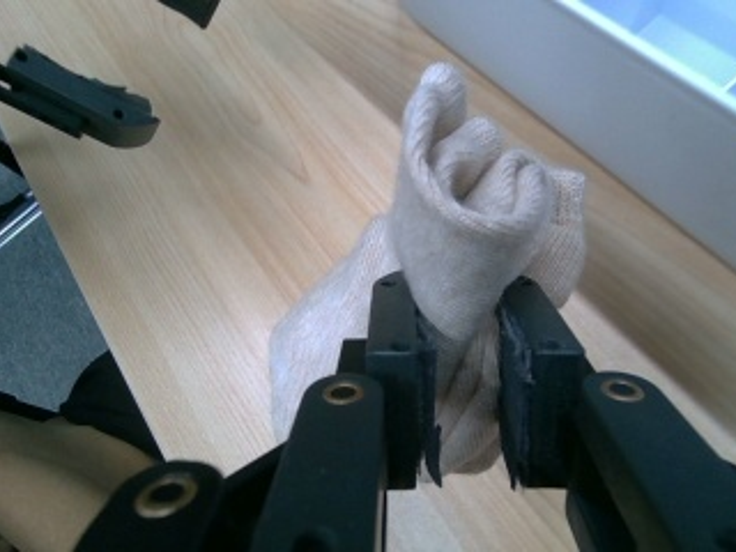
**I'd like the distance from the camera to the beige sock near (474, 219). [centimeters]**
7.8 cm

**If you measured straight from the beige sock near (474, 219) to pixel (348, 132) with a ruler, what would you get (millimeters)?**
179 mm

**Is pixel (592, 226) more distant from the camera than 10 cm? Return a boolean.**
true

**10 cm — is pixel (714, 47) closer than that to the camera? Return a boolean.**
false

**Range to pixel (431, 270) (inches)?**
3.4 in

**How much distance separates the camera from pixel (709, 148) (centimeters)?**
12.7 cm

